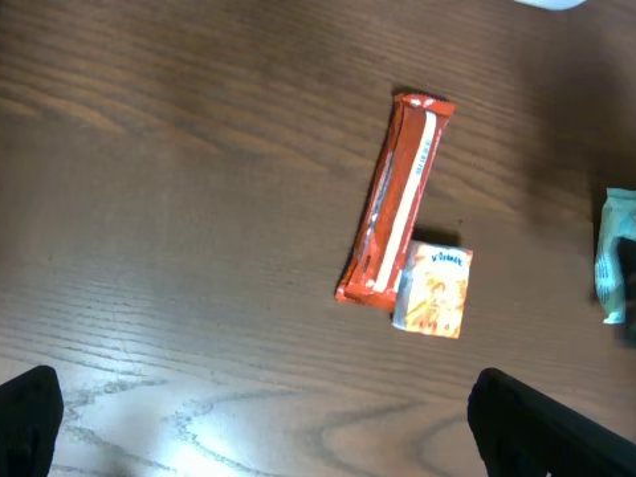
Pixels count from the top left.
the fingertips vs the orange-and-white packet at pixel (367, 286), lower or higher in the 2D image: lower
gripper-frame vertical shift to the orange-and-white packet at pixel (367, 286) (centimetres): down by 11.6
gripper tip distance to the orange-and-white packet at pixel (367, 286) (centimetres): 26.9
